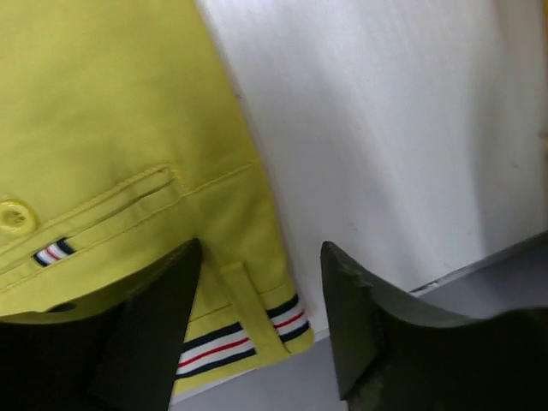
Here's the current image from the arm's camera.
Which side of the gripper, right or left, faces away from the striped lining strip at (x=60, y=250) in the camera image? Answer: Right.
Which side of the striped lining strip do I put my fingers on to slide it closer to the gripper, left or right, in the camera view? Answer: Left.
